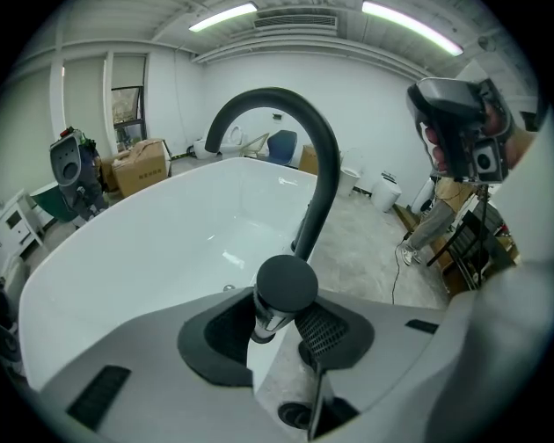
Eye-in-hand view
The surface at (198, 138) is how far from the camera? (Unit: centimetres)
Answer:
289.0 centimetres
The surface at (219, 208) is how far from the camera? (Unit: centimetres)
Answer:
88.7 centimetres
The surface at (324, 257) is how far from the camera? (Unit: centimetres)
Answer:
103.4 centimetres
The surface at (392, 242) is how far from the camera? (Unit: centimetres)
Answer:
133.9 centimetres
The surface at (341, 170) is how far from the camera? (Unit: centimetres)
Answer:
199.0 centimetres
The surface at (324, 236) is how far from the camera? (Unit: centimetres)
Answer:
124.5 centimetres
